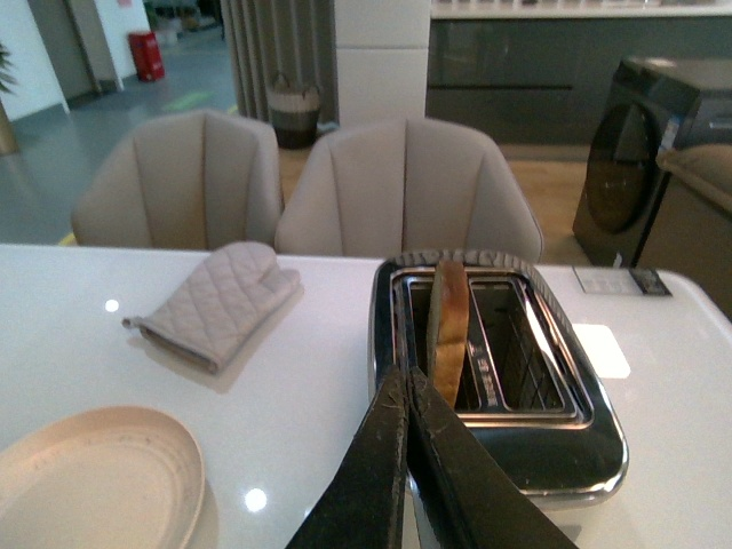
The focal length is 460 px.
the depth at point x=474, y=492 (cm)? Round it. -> 6 cm
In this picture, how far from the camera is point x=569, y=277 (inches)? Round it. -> 29 in
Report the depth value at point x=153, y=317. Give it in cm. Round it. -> 59 cm
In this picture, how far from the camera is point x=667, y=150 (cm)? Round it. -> 147 cm
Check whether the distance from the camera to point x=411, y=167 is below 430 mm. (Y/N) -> N
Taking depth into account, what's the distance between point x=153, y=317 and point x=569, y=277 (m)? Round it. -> 0.63 m
